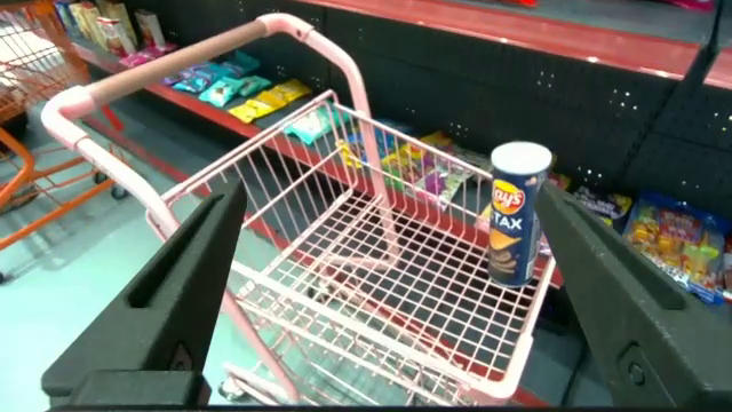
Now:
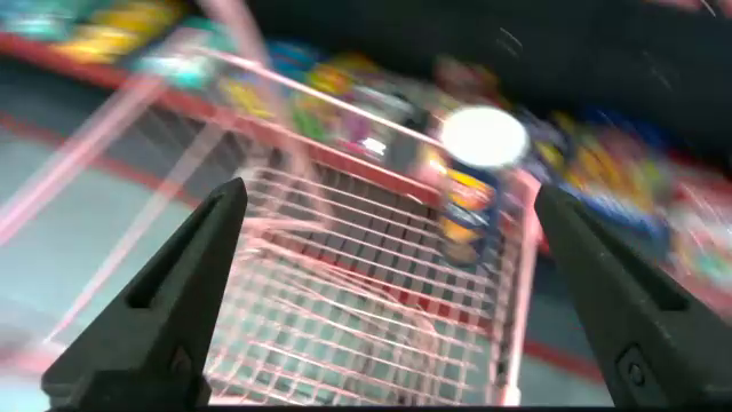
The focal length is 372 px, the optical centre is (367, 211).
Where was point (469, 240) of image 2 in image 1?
[507, 245]
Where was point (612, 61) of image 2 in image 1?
[663, 150]
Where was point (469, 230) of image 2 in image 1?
[507, 236]
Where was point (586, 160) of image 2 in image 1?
[637, 231]
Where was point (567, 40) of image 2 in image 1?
[620, 130]
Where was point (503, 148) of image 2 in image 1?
[535, 163]
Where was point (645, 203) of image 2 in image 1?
[697, 270]
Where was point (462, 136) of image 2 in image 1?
[506, 155]
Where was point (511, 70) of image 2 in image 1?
[570, 153]
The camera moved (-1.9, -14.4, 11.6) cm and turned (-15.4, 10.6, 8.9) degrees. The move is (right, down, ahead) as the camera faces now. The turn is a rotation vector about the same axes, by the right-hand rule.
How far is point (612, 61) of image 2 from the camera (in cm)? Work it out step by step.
In image 1: (663, 150)
Lens distortion: small
With the camera's turn undone = (663, 150) rotated by (15.4, -10.6, -8.9) degrees = (566, 14)
Shift in y = 14 − 61 = -47 px
Pixels from centre = 14 − 211 = -197 px
Depth = (focal length × move down − pixels from centre × move ahead) ÷ shift = (372 × (-14.4) − (-197) × 11.6) ÷ (-47) = (-5356.8 − (-2285.2)) ÷ (-47) = -3071.6 ÷ (-47) = 65.4 cm
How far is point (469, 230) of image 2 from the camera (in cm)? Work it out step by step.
In image 1: (507, 236)
Lens distortion: small
With the camera's turn undone = (507, 236) rotated by (15.4, -10.6, -8.9) degrees = (429, 120)
Shift in y = 120 − 230 = -110 px
Pixels from centre = 120 − 211 = -91 px
Depth = (focal length × move down − pixels from centre × move ahead) ÷ shift = (372 × (-14.4) − (-91) × 11.6) ÷ (-110) = (-5356.8 − (-1055.6)) ÷ (-110) = -4301.2 ÷ (-110) = 39.1 cm
